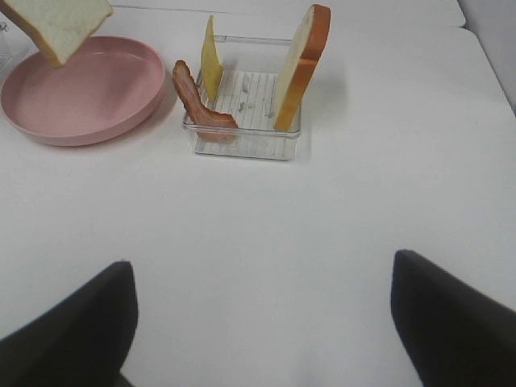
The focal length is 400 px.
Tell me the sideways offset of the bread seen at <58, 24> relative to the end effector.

8.2 inches left

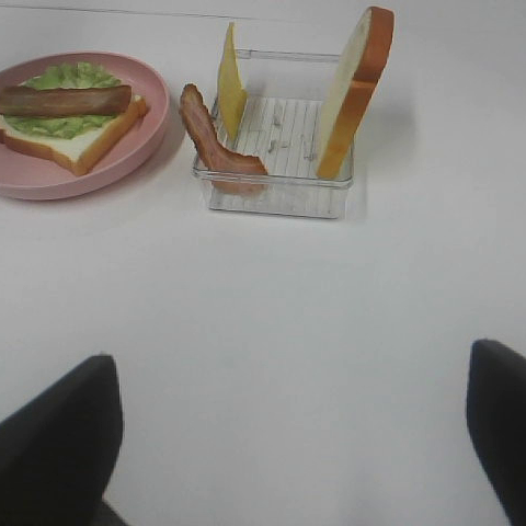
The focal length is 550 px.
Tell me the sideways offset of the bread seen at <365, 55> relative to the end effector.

2.7 inches right

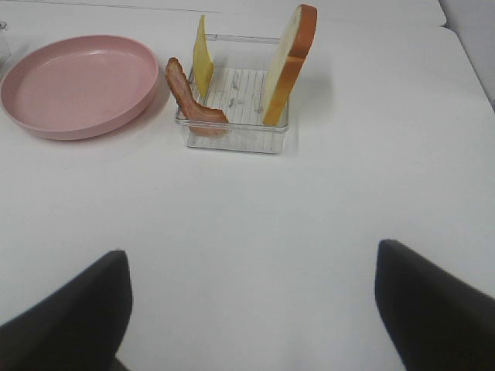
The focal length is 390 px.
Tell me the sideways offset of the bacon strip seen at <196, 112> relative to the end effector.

2.1 inches left

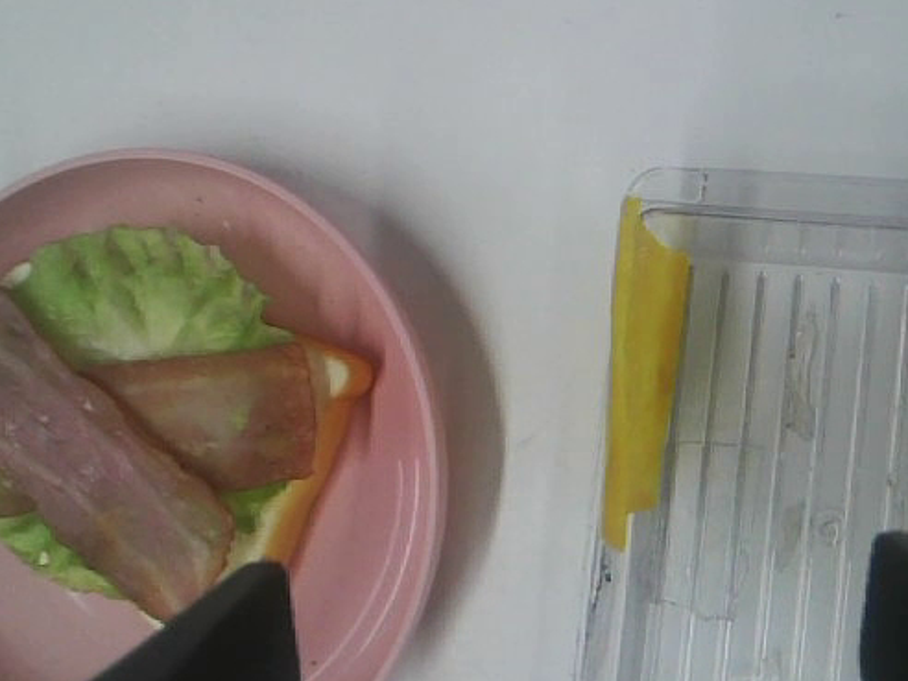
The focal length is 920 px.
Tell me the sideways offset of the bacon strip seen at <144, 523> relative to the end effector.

4.9 inches left

